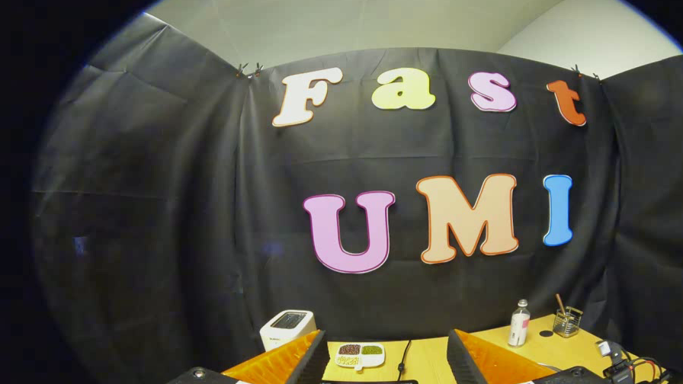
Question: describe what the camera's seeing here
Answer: A gripper with orange fingers faces a wooden table with a few small items on it, in front of a black curtain with colourful letters spelling "Fast UMI".

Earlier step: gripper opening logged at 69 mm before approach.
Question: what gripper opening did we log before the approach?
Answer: The logged gripper opening was 69 mm.

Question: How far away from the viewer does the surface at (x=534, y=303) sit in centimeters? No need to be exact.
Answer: That's 58 cm.

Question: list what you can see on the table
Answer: A white box-shaped device, a white divided tray with small items in it, a bottle, a small container with a stick in it, and some cables.

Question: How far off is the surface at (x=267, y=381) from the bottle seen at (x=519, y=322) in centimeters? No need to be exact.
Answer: That's roughly 73 cm.

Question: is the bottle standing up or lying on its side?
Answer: standing upright

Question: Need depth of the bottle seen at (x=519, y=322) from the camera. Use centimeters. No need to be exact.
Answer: It's roughly 46 cm from the lens.

